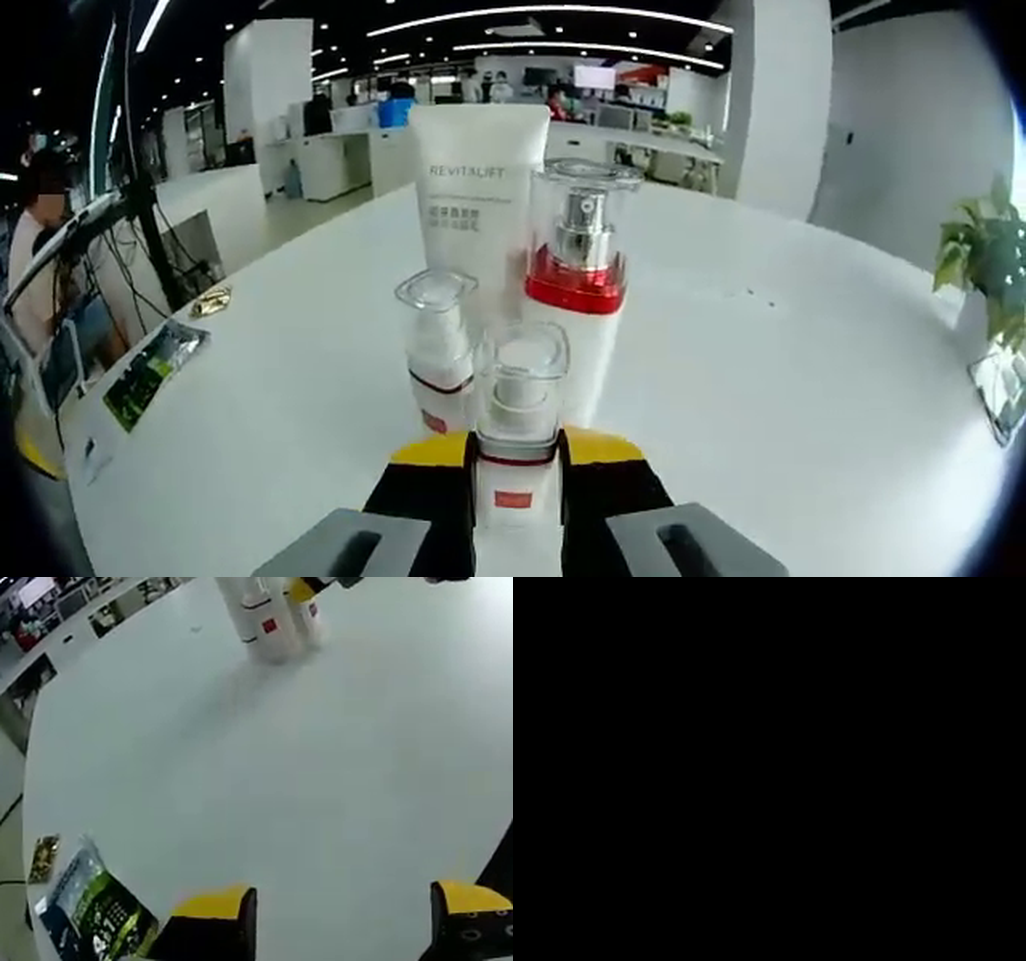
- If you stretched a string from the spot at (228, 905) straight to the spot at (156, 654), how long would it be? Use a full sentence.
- The direct distance between the spot at (228, 905) and the spot at (156, 654) works out to 55.6 cm.
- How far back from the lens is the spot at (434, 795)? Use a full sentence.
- Relative to the camera, the spot at (434, 795) sits at a depth of 19.0 cm.
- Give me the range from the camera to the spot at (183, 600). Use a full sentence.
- The distance between the camera and the spot at (183, 600) comes out to 80.6 cm.
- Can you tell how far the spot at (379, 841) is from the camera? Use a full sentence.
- The spot at (379, 841) appears at a camera distance of 18.8 cm.
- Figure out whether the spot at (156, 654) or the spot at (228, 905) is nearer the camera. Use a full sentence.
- Comparing how far the spot at (228, 905) and the spot at (156, 654) are from the camera, the nearer is the spot at (228, 905).
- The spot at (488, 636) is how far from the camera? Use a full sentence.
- From the lens, the spot at (488, 636) is about 26.9 cm away.
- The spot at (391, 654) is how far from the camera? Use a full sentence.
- As far as I can tell, the spot at (391, 654) is 30.5 cm from the camera.
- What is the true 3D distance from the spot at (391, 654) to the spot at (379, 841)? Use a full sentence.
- Taking depth into account, the spot at (391, 654) and the spot at (379, 841) are 21.8 cm apart.
